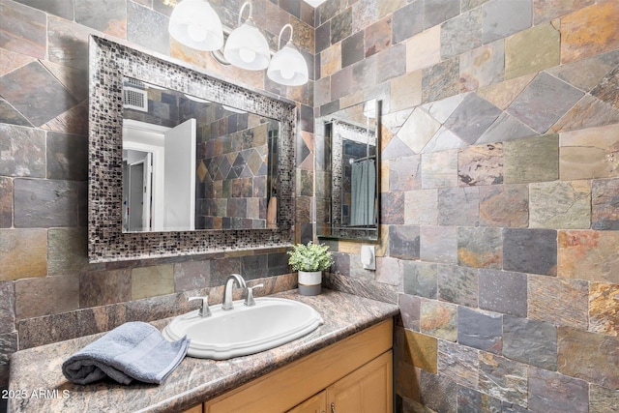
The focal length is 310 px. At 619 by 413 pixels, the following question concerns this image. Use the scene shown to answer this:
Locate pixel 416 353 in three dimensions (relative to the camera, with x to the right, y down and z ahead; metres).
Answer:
(0.51, 0.70, 1.50)

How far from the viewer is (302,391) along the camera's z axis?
1.12 metres

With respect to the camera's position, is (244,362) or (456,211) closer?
(244,362)

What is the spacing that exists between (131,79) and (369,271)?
1434 millimetres

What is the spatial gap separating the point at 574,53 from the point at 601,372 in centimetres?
108

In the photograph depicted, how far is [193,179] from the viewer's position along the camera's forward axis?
151cm

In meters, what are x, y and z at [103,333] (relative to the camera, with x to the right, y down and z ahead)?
(-0.79, 0.48, 1.20)

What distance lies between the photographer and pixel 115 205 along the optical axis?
1234mm

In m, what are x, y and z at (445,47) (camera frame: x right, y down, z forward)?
(0.61, -0.72, 1.42)

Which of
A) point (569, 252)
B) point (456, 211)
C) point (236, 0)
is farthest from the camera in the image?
point (236, 0)

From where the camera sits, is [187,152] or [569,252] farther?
[187,152]

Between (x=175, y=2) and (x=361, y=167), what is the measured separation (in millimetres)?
1185

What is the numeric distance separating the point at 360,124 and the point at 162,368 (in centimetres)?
144

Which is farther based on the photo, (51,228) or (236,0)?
(236,0)

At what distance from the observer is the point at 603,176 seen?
104 cm

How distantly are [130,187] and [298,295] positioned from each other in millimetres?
1005

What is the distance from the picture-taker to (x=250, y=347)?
1.04m

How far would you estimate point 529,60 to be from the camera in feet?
3.91

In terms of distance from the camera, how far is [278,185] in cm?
183

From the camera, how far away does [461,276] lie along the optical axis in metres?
1.35

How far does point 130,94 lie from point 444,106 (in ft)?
4.43

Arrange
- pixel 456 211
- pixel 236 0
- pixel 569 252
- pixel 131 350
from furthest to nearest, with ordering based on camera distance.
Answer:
1. pixel 236 0
2. pixel 456 211
3. pixel 569 252
4. pixel 131 350

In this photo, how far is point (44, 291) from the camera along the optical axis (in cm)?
110
